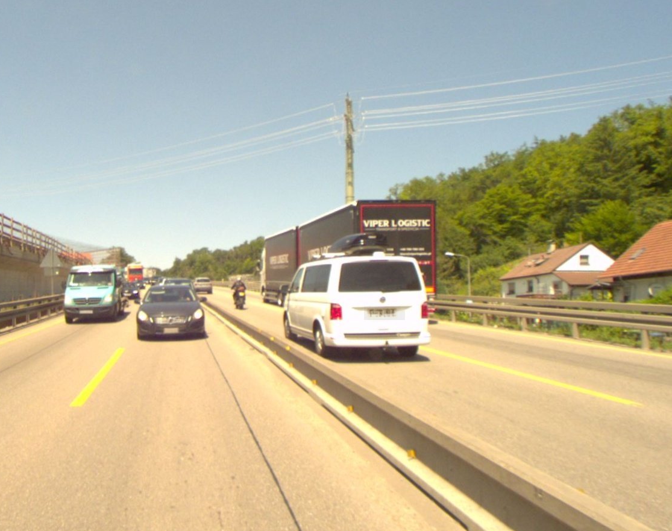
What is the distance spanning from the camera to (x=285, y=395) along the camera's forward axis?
26.1 ft

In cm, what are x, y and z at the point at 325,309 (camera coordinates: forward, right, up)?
(1026, -32, -81)

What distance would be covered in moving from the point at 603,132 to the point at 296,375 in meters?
84.2

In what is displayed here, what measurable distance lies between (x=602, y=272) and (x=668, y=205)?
1647cm

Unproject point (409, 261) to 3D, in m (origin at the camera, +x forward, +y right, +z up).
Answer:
(9.20, 0.97, 0.05)

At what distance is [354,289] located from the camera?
9.07 metres

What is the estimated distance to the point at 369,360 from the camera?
855 cm

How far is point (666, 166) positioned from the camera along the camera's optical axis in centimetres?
8568

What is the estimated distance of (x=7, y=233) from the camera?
26.3 m

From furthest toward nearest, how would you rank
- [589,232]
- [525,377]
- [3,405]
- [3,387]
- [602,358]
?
[589,232]
[602,358]
[525,377]
[3,387]
[3,405]

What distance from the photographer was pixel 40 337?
15.1 m

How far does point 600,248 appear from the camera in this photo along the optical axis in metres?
62.6

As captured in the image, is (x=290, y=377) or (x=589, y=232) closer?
(x=290, y=377)

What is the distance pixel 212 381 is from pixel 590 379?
234 inches

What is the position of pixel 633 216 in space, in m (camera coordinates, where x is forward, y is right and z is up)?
(71.45, 29.99, 5.06)

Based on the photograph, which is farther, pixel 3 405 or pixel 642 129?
pixel 642 129

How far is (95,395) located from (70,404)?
2.09 ft

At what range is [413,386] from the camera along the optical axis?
29.6ft

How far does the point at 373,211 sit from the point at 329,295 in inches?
271

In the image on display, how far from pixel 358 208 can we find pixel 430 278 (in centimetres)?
950

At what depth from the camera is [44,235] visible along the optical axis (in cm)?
3630

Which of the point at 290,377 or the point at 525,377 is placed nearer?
the point at 290,377

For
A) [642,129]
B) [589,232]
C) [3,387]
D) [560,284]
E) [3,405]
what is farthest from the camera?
[642,129]
